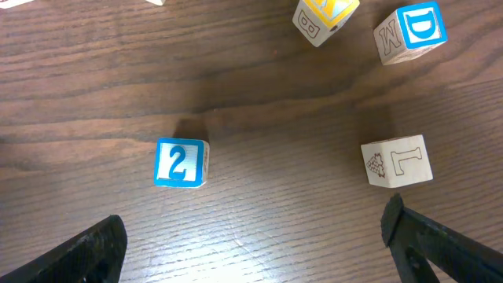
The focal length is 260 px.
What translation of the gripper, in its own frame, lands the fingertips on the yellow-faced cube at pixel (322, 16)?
right 4.9 cm, up 7.7 cm and forward 12.0 cm
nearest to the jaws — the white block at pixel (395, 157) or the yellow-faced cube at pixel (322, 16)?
the white block
